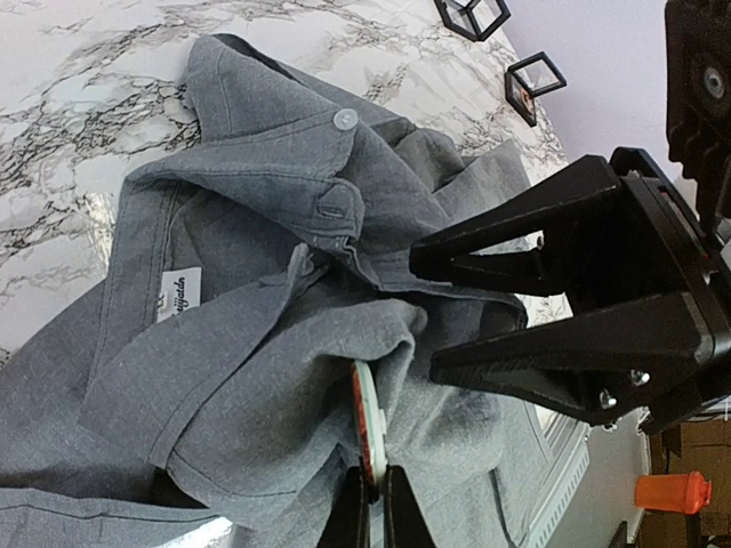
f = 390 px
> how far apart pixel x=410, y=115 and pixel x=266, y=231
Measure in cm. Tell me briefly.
Approximately 21.6 centimetres.
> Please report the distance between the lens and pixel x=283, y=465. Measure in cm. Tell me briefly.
Roughly 11.0 centimetres from the viewpoint.
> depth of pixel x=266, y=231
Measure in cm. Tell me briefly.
Maybe 19.2 centimetres.
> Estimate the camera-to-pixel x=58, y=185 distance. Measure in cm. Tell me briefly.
Its depth is about 15.2 centimetres.
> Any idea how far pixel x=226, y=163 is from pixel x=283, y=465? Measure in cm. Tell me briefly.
approx 13.4 centimetres
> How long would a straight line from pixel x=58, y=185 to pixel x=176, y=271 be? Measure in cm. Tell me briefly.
Best guess: 8.4 centimetres.
